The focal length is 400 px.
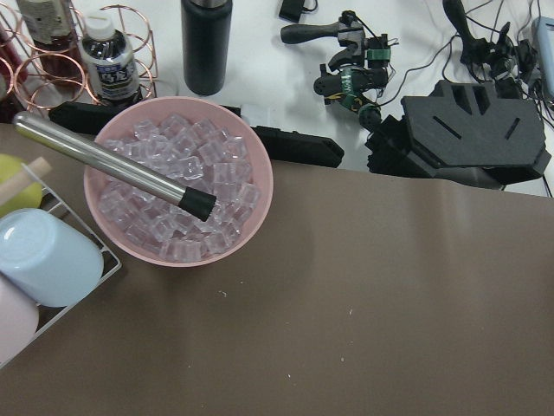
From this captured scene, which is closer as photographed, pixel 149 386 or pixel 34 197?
pixel 34 197

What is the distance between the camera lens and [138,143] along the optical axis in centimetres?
45.3

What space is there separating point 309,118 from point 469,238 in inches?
13.17

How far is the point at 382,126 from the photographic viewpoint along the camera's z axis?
653mm

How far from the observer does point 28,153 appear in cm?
50.6

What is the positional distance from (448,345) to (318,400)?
7.60 inches

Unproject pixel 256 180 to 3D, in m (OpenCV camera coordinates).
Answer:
(-0.025, -0.036, 0.490)

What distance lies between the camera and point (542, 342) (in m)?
0.563

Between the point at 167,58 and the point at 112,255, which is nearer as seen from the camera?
the point at 112,255

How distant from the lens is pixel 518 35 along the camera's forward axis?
2.959 feet

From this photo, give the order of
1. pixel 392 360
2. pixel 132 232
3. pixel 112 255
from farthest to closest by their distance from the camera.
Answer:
pixel 392 360 > pixel 112 255 > pixel 132 232

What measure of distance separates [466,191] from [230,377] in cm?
43.5

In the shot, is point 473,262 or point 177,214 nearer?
point 177,214

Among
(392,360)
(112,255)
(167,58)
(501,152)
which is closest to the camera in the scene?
(112,255)

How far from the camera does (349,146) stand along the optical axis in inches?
28.52

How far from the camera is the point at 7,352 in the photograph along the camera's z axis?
35.0 centimetres

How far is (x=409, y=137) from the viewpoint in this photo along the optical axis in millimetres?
610

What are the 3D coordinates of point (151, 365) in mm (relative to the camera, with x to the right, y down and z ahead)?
(-144, 176, 459)

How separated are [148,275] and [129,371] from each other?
109mm

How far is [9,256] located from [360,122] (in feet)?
1.759

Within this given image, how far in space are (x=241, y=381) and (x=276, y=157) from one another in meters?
0.297

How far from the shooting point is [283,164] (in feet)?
1.873

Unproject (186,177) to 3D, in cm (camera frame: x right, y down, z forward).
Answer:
(-10.6, -3.8, 46.9)
